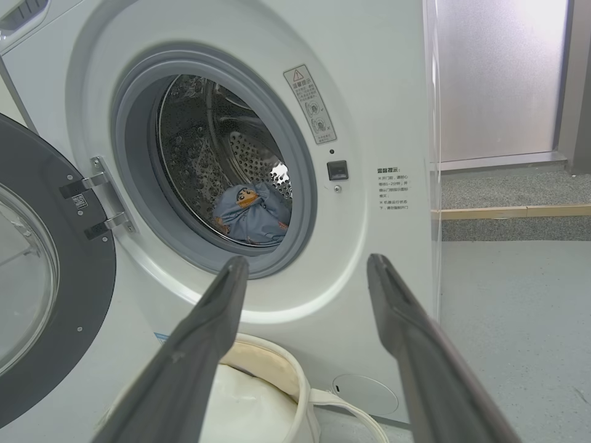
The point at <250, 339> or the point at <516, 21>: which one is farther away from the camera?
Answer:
The point at <516, 21>.
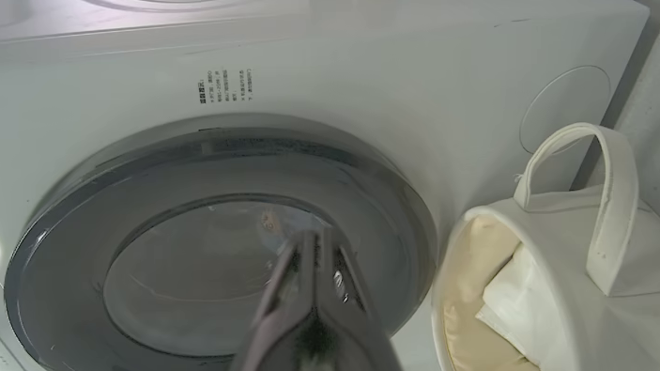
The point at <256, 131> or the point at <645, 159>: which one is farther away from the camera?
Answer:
The point at <645, 159>.
